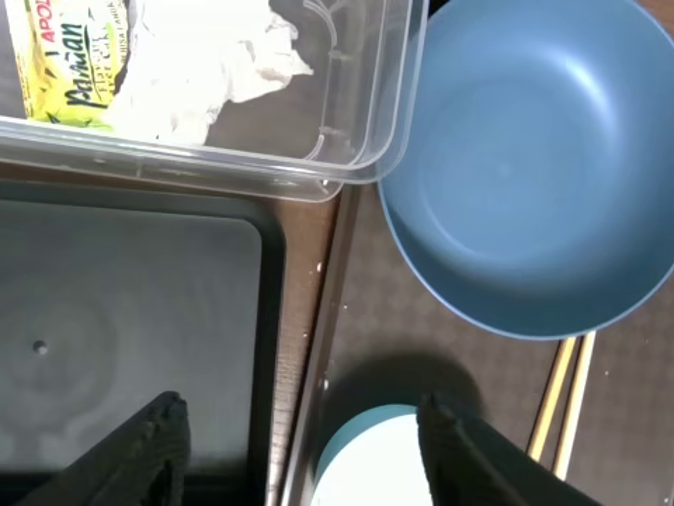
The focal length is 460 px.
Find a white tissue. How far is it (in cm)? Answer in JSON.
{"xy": [214, 55], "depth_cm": 24.8}
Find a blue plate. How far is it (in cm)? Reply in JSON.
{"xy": [544, 187], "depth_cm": 30.1}
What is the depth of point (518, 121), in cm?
29.6
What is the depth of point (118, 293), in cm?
26.6
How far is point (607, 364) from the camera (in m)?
0.315
